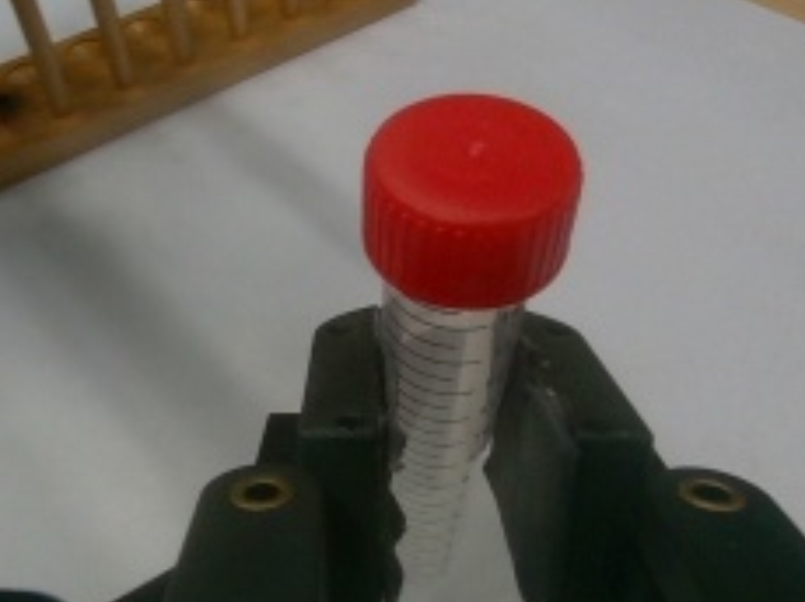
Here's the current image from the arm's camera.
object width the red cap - 0.018 meters
